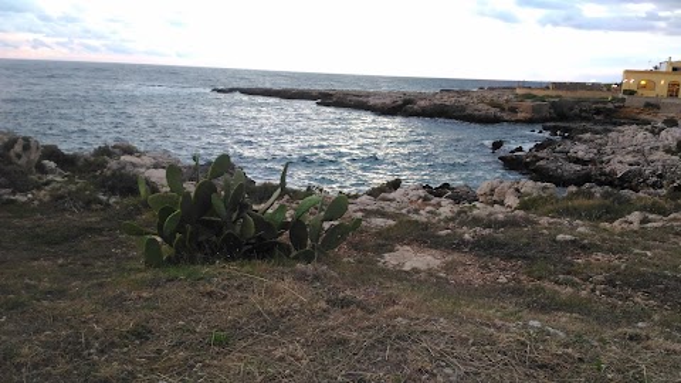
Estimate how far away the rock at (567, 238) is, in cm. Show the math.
Edge pixels: (555, 238), (577, 238)
Physical span ~ 35.5 cm
Span in pixels = 577 - 555 = 22 px
Focal length ~ 540 px
Depth = focal length * physical span / span in pixels = 540 * 35.5 / 22 = 871.4 cm
